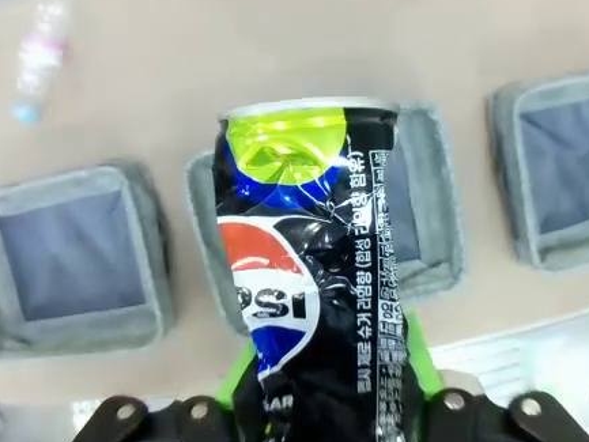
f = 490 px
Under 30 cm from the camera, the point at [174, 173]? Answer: No.
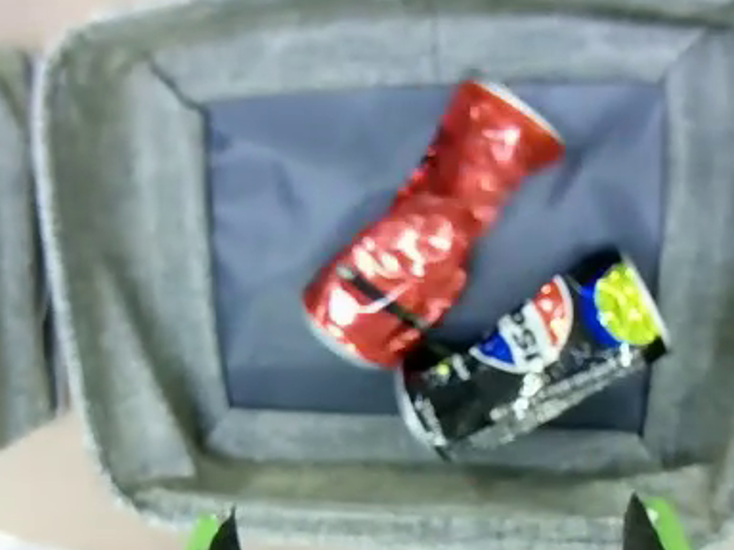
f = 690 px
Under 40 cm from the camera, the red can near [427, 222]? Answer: Yes.
